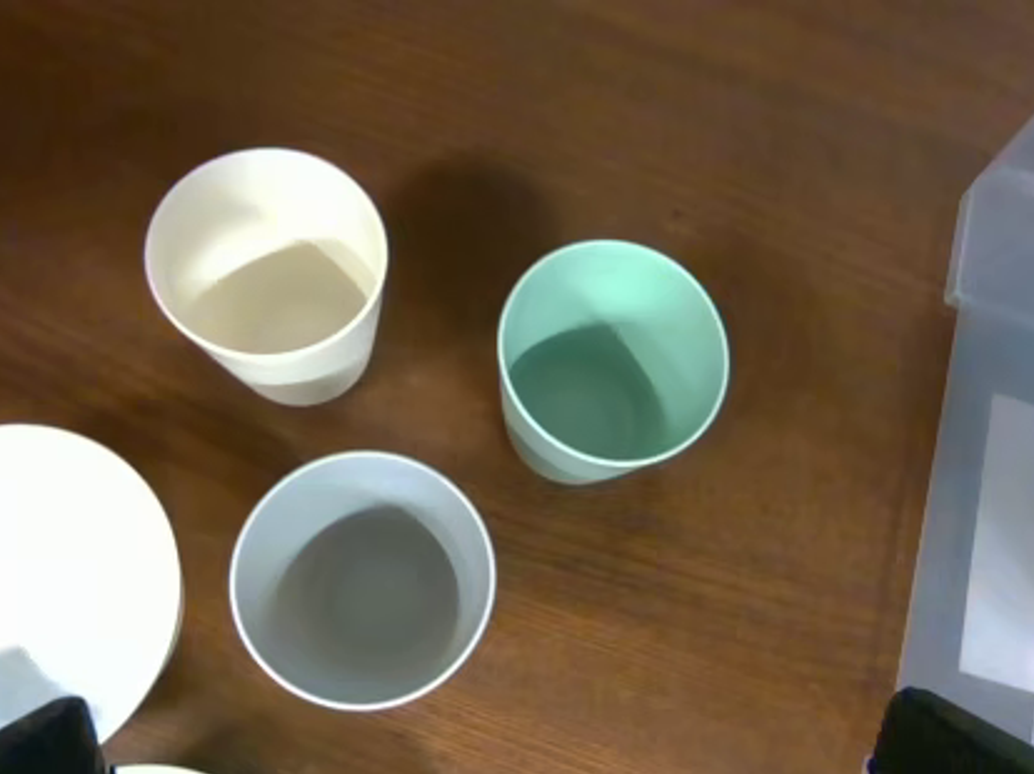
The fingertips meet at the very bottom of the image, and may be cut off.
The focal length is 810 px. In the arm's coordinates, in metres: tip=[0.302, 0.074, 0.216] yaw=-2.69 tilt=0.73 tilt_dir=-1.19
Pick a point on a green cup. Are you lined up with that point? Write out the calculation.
Green cup: at (610, 333)
Where the gripper would land, going straight down: (456, 696)
Offset right in the image ≈ 0.058 m
Offset up in the image ≈ 0.142 m
Image right, in the arm's axes = (cos(yaw), sin(yaw)) = (cos(-2.69), sin(-2.69)) = (-0.900, -0.436)
Image up, in the arm's axes = (-sin(yaw), cos(yaw)) = (0.436, -0.900)
Move = offset right × image right + offset up × image up = 0.058 × (-0.900, -0.436) + 0.142 × (0.436, -0.900) = (0.010, -0.153) m
Goal = tip + move = (0.302, 0.074) + (0.010, -0.153) = (0.312, -0.079) m
Length of the move = √(0.010² + (-0.153)²) = 0.153 m
Lined up (within 0.02 m)? 0.153 ≥ 0.02, so no
